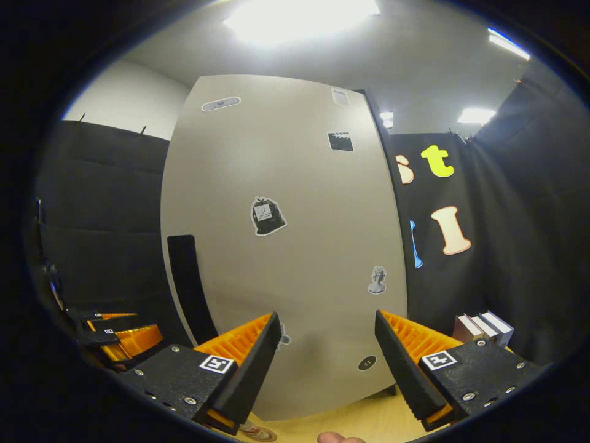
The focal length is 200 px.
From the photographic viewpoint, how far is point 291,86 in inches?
11.89

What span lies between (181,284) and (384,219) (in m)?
0.320

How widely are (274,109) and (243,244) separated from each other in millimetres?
252

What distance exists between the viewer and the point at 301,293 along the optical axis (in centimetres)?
25.1

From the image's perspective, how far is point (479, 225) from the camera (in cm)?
67.7

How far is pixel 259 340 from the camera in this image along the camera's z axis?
0.113 m

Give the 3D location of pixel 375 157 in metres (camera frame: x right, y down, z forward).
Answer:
(0.139, -0.131, 0.311)

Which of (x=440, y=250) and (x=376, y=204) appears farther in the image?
(x=440, y=250)

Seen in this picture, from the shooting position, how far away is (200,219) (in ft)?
0.775

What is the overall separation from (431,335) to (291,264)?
19.6cm

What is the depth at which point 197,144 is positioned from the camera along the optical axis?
0.808ft

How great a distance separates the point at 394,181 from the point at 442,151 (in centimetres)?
111.1

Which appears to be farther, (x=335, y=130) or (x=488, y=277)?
(x=488, y=277)

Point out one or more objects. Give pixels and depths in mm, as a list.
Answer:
- cabinet door (284, 246): 258 mm

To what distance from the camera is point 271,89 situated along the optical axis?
0.289 meters

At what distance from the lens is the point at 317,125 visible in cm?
30.1

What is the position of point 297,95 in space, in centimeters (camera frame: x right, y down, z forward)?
(-0.7, -27.2, 30.2)

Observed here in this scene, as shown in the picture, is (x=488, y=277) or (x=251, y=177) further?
(x=488, y=277)
